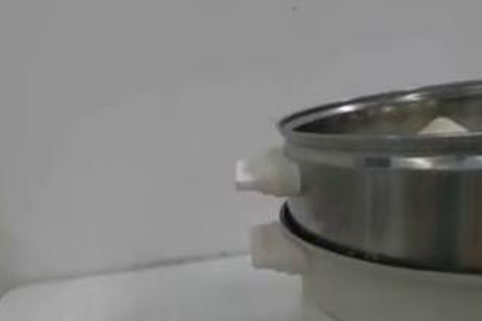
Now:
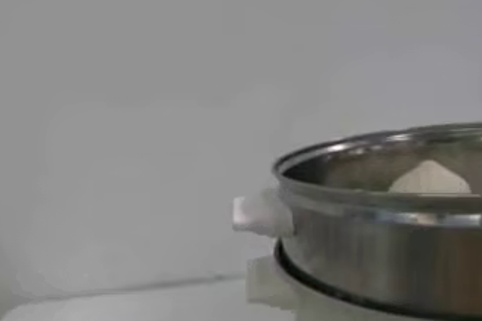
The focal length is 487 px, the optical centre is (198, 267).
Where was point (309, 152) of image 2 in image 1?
[316, 112]
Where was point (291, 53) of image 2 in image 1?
[292, 17]
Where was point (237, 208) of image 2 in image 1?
[240, 169]
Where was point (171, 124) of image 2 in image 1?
[168, 95]
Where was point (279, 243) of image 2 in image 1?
[285, 207]
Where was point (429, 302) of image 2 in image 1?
[450, 254]
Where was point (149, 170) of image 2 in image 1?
[147, 143]
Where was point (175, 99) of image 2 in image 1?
[172, 68]
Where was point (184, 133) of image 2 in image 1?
[182, 104]
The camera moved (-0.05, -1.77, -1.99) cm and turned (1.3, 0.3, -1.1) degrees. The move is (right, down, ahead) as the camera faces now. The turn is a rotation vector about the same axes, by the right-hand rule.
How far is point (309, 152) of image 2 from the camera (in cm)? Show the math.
Same point in image 1: (316, 112)
Lens distortion: small
Corrected for the turn = (316, 112) rotated by (-1.3, -0.3, 1.1) degrees = (315, 127)
Shift in y = 127 - 152 = -25 px
Pixels from centre = 127 - 267 = -140 px
Depth = (focal length * move down - pixels from centre * move ahead) / shift = (487 * (-1.77) - (-140) * (-1.99)) / (-25) = (-861.99 - 278.6) / (-25) = -1140.59 / (-25) = 45.6 cm
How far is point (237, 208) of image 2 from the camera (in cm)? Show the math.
Same point in image 1: (240, 169)
Lens distortion: small
Corrected for the turn = (240, 169) rotated by (-1.3, -0.3, 1.1) degrees = (239, 181)
Shift in y = 181 - 208 = -27 px
Pixels from centre = 181 - 267 = -86 px
Depth = (focal length * move down - pixels from centre * move ahead) / shift = (487 * (-1.77) - (-86) * (-1.99)) / (-27) = (-861.99 - 171.14) / (-27) = -1033.13 / (-27) = 38.3 cm
